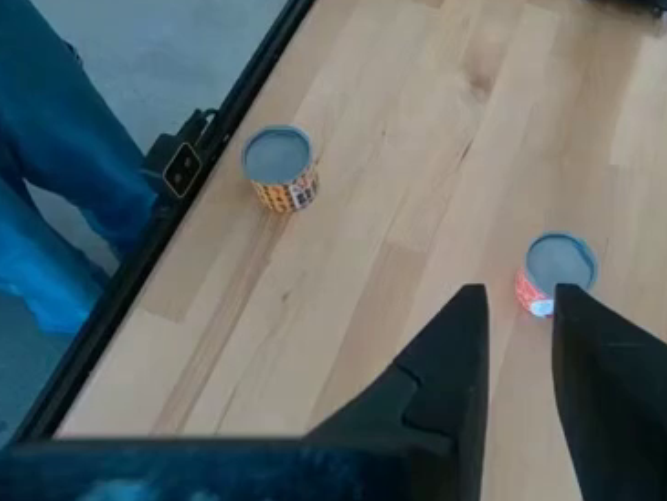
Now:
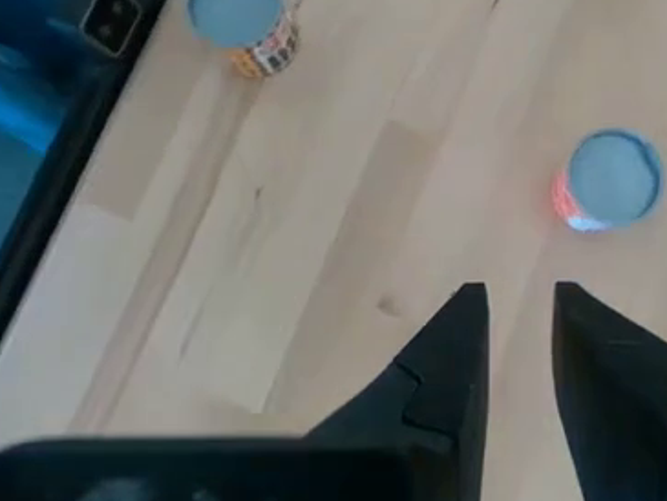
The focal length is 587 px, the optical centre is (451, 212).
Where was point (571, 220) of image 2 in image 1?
[532, 306]
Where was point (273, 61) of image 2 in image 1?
[300, 198]
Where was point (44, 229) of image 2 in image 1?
[106, 332]
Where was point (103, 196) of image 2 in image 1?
[158, 304]
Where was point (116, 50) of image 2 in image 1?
[180, 193]
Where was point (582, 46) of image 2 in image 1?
[528, 184]
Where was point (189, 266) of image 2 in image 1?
[225, 357]
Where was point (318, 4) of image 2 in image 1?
[333, 160]
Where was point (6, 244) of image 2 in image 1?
[73, 344]
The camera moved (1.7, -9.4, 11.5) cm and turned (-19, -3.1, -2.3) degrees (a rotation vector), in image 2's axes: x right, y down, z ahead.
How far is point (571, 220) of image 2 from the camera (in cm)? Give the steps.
In image 1: (532, 306)
Lens distortion: small
Corrected for the turn = (532, 306) rotated by (19, 3.1, 2.3) degrees = (565, 113)
Parallax in y = 113 - 220 = -107 px
Pixels from centre = 113 - 212 = -99 px
Depth = (focal length * move down - pixels from centre * move ahead) / parallax = (587 * (-9.4) - (-99) * 11.5) / (-107) = (-5517.8 - (-1138.5)) / (-107) = -4379.3 / (-107) = 40.9 cm
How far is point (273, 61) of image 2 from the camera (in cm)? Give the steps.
In image 1: (300, 198)
Lens distortion: small
Corrected for the turn = (300, 198) rotated by (19, 3.1, 2.3) degrees = (330, -10)
Parallax in y = -10 - 61 = -71 px
Pixels from centre = -10 - 212 = -222 px
Depth = (focal length * move down - pixels from centre * move ahead) / parallax = (587 * (-9.4) - (-222) * 11.5) / (-71) = (-5517.8 - (-2553)) / (-71) = -2964.8 / (-71) = 41.8 cm
